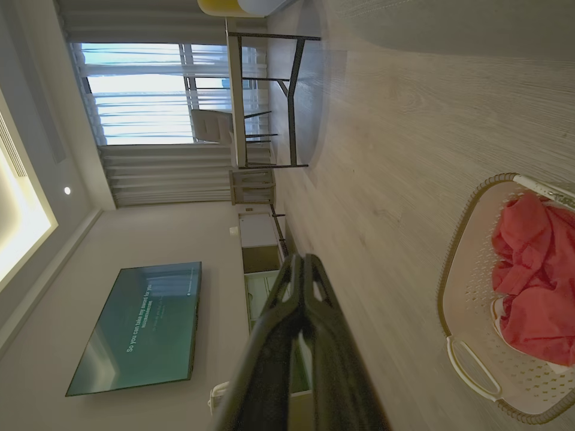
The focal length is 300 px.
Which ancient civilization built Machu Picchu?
The Inca
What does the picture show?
A sideways view of a room with a wall-mounted screen, a table by a curtained window, and a basket of red cloth on the floor, with a dark gripper in front.
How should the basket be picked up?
Grip it by its handles and keep it level so the cloth stays inside.
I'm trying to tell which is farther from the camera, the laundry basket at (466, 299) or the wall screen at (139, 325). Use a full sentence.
Comparing how far the laundry basket at (466, 299) and the wall screen at (139, 325) are from the camera, the farther is the wall screen.
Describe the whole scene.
The photo is turned on its side and shows a bright room with a wood-look floor, pale walls and a lit ceiling recess. A screen hangs on the wall above low furniture, and a table stands near a window with grey curtains. A pale basket holding red fabric sits on the floor near a dark gripper.
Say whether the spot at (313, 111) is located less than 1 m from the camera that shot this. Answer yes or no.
no
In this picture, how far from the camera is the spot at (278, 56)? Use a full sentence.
The distance between the lens and the spot at (278, 56) is 2.69 m.
